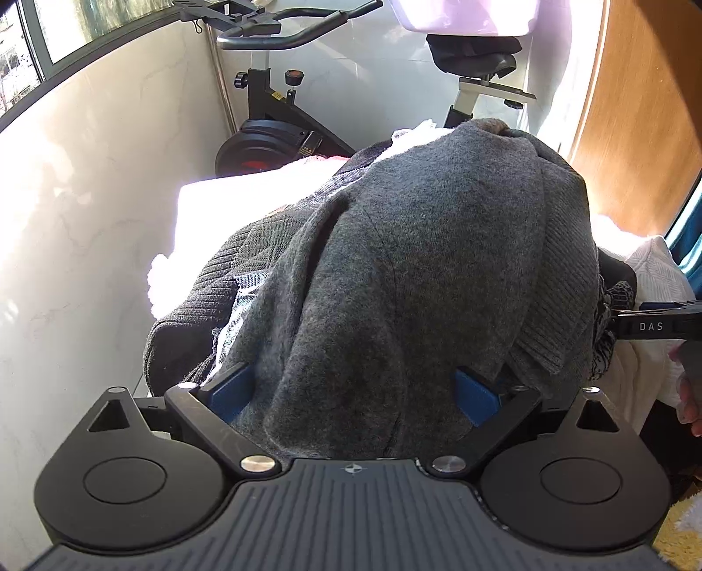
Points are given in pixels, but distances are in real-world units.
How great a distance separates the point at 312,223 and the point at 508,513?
0.147 m

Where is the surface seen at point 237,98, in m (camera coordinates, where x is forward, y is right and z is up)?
(1.131, -0.476, 0.795)

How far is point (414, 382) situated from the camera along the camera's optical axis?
13.5 centimetres

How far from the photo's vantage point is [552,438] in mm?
60

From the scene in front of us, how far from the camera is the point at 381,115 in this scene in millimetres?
1077

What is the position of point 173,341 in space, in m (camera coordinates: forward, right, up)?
(0.223, -0.137, -0.039)

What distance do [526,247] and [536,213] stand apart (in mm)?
27

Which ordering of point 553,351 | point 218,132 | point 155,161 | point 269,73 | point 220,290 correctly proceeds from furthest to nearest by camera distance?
point 218,132, point 155,161, point 269,73, point 220,290, point 553,351

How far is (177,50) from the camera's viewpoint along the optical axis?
0.807m

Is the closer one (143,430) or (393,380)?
(143,430)

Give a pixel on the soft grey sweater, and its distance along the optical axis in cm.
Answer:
(417, 264), 14.7 cm

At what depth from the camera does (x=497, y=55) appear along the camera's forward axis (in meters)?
0.513

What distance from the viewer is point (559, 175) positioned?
203mm

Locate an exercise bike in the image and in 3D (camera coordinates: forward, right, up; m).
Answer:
(281, 132), at (0.888, -0.212, 0.472)

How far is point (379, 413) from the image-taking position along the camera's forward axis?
0.122 m

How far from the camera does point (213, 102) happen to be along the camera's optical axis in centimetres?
108.6

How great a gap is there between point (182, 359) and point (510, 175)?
10.76 inches

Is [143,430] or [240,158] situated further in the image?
[240,158]

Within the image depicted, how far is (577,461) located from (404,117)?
1.217m
